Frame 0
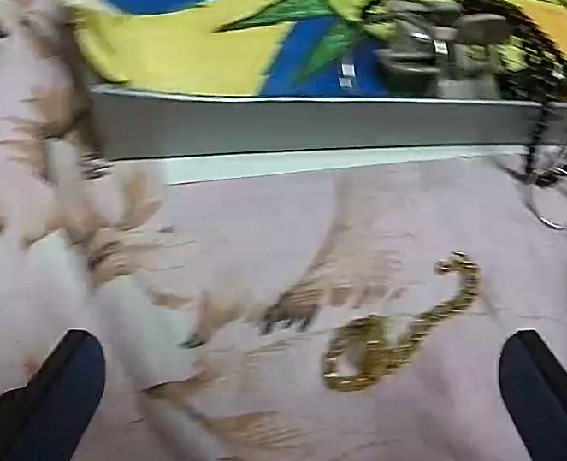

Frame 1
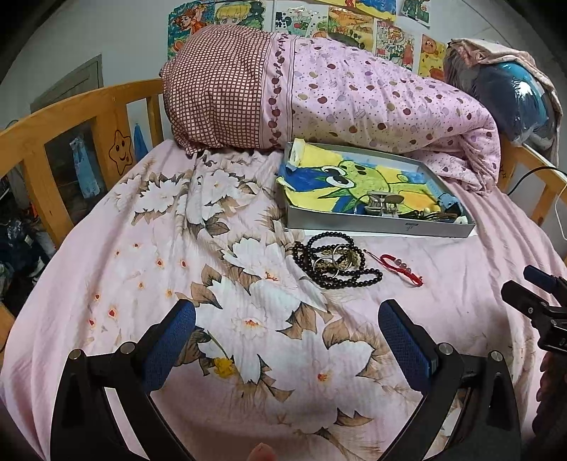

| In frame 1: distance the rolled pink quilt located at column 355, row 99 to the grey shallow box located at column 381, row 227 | 274 mm. |
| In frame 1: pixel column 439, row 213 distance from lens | 308 mm. |
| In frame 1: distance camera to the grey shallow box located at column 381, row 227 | 281 mm. |
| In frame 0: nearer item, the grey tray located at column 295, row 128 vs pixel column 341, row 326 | Pixel column 341, row 326. |
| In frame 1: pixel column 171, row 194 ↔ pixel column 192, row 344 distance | 257 mm. |
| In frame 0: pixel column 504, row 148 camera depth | 218 mm. |
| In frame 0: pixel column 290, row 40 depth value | 234 mm. |
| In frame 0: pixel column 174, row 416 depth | 132 mm. |
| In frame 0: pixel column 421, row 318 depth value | 161 mm. |
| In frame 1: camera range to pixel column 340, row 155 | 450 mm. |
